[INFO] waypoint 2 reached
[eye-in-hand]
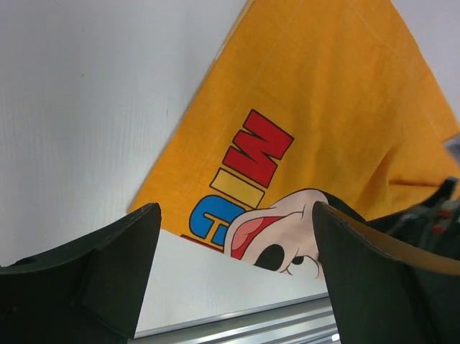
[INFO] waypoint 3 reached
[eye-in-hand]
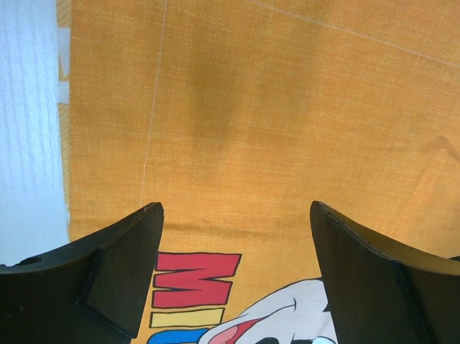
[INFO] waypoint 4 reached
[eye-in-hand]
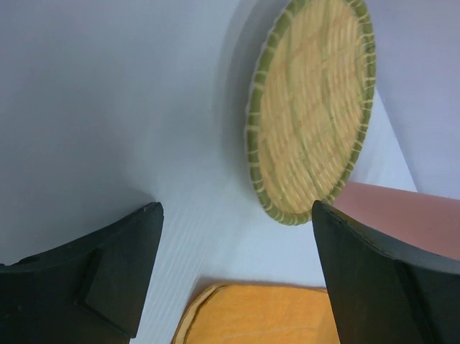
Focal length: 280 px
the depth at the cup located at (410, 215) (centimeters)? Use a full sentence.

From the viewpoint of this photo, the cup located at (410, 215) is 27 centimeters away.

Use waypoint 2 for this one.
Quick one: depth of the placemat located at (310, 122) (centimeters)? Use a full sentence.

Seen from the camera, the placemat located at (310, 122) lies at a depth of 37 centimeters.

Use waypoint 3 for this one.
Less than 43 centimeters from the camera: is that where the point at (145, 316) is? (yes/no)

Yes

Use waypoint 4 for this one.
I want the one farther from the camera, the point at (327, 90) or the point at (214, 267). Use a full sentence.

Between the point at (214, 267) and the point at (327, 90), the one that lies farther from the camera is the point at (327, 90).

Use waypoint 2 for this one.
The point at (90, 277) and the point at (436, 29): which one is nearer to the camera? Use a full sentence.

Checking the point at (90, 277) against the point at (436, 29), the one with less depth is the point at (90, 277).

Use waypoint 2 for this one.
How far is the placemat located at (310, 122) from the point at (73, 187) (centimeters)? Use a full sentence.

The straight-line distance between the placemat located at (310, 122) and the point at (73, 187) is 29 centimeters.

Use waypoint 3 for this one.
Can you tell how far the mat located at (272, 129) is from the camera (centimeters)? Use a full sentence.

The estimated depth of the mat located at (272, 129) from the camera is 20 centimeters.

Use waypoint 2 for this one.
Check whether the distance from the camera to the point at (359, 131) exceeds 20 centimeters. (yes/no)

Yes

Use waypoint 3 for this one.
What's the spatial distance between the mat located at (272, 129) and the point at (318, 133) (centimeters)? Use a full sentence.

The mat located at (272, 129) and the point at (318, 133) sit about 4 centimeters from each other.

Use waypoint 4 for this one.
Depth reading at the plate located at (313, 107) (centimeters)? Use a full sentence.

In camera coordinates, the plate located at (313, 107) has a depth of 23 centimeters.

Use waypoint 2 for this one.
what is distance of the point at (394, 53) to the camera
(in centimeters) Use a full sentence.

Seen from the camera, the point at (394, 53) lies at a depth of 41 centimeters.

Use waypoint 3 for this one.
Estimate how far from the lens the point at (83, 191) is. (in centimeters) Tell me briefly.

The depth of the point at (83, 191) is 19 centimeters.

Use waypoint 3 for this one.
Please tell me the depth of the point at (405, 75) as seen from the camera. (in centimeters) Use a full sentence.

The point at (405, 75) lies at roughly 20 centimeters from the camera.

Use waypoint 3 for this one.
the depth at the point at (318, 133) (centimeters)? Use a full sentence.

The z-distance from the camera to the point at (318, 133) is 21 centimeters.

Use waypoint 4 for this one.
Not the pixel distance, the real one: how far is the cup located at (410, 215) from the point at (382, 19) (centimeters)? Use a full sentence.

The direct distance between the cup located at (410, 215) and the point at (382, 19) works out to 19 centimeters.

